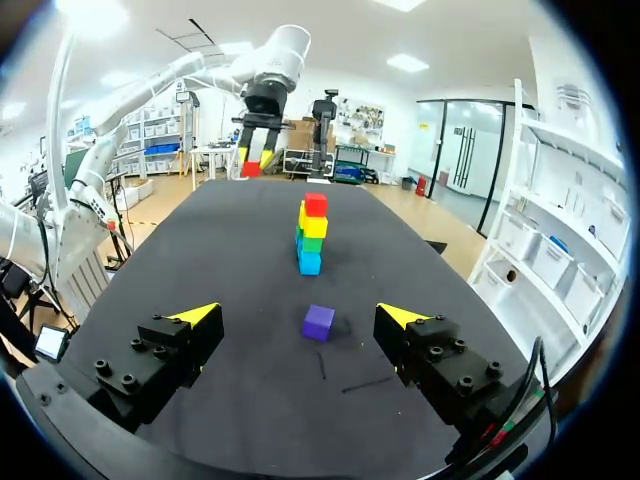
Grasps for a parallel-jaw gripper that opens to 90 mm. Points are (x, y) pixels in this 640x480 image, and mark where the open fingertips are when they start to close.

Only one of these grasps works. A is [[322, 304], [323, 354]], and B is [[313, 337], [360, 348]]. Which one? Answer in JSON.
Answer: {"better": "A", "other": "finger_hits_object"}

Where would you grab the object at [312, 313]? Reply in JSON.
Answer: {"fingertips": [[297, 320], [338, 332]]}

